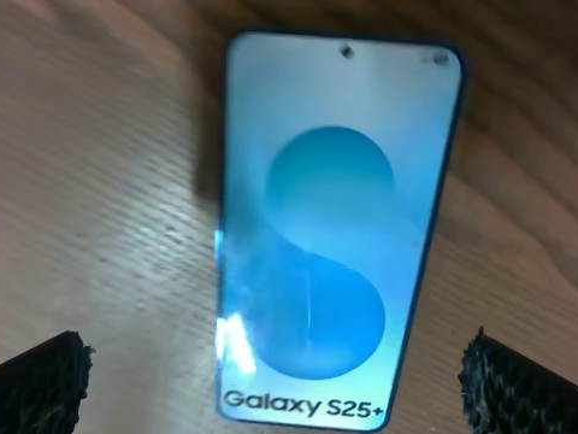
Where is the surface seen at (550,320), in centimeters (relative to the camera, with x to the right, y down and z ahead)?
(10.7, 4.2, 16.2)

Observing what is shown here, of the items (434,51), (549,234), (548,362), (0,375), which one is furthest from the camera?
(548,362)

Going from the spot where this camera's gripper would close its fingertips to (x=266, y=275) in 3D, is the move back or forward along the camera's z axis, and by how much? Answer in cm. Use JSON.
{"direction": "forward", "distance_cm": 4.9}

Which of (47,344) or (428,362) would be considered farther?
(428,362)

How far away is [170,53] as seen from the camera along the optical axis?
12.6 cm

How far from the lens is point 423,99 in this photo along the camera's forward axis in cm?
12.3

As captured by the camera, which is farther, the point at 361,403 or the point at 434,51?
the point at 361,403

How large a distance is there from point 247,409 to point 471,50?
16.1cm

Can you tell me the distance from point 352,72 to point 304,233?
0.179 ft

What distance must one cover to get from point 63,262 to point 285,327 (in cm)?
9.1

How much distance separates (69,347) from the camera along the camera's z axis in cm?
8.6

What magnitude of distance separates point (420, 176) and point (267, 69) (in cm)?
6.0

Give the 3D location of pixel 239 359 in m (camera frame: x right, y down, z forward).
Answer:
(-0.020, 0.058, 0.157)

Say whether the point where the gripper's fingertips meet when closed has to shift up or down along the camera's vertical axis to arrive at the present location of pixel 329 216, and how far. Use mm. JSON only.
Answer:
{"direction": "up", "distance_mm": 34}

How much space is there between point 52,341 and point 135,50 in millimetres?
92

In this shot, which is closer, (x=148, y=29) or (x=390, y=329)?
(x=148, y=29)

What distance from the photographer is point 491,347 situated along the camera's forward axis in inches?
3.41

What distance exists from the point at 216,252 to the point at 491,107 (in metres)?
0.110

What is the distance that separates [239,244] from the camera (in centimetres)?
13.9

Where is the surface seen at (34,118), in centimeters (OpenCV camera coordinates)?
(-8.8, -3.4, 13.2)

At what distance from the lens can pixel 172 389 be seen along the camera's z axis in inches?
6.81

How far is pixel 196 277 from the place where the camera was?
0.505ft

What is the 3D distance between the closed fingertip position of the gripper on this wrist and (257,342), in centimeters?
6.2

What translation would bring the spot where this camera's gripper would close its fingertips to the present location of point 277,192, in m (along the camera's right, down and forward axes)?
(-0.001, -0.042, 0.037)

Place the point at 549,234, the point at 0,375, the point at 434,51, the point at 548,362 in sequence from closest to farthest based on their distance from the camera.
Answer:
the point at 0,375
the point at 434,51
the point at 549,234
the point at 548,362

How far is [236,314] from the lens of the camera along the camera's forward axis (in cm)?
15.0

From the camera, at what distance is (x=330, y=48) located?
118mm
